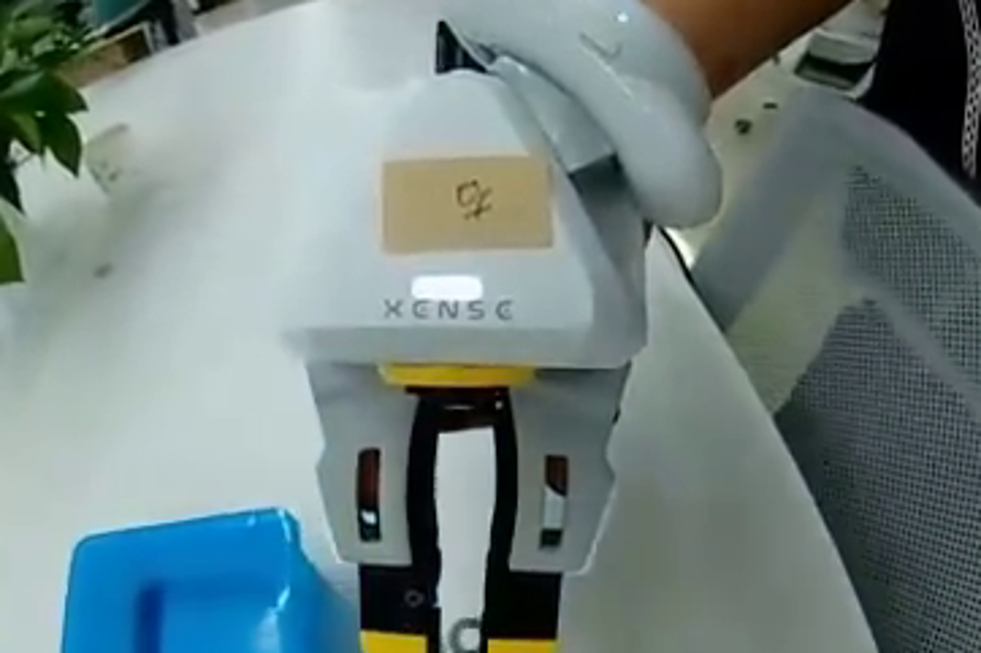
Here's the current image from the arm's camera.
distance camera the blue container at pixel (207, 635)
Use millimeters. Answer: 249 millimeters
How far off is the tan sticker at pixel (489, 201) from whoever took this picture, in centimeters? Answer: 7.9 centimeters
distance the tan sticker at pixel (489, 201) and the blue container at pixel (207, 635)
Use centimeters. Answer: 25.4 centimeters
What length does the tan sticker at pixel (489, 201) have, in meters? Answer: 0.024 meters
